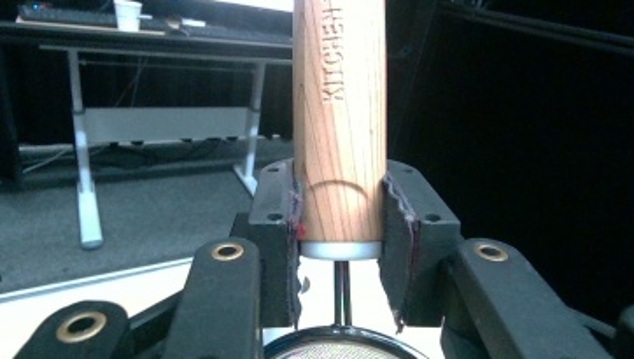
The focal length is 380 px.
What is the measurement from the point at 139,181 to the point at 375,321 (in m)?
1.555

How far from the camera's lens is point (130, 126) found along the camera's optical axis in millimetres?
1519

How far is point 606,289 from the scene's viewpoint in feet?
4.081

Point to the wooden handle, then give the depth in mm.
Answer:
(338, 102), 97 mm

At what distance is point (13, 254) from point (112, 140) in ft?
1.747

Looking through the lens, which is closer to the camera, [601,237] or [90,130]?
[601,237]

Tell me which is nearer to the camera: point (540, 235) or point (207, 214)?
point (540, 235)

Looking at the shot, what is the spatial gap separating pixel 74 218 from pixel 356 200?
65.18 inches

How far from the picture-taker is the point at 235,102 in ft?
6.700

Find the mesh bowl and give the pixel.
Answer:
[342, 356]

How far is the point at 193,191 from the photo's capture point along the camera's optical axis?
175.9 cm

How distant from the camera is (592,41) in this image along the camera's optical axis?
2.988 ft

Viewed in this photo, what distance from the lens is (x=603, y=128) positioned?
1182 millimetres

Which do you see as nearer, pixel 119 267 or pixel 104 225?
pixel 119 267

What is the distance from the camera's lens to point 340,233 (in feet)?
0.320

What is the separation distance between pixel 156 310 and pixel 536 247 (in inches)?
62.88

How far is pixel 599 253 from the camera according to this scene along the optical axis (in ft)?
4.085

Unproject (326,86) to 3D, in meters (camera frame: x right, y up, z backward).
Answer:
(0.002, 0.024, -0.097)

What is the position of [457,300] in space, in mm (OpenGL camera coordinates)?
(28, -24, -76)
